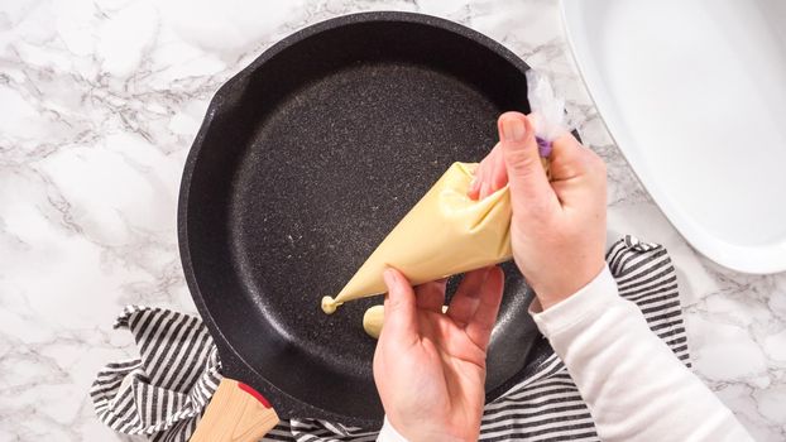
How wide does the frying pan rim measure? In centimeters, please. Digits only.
31.2

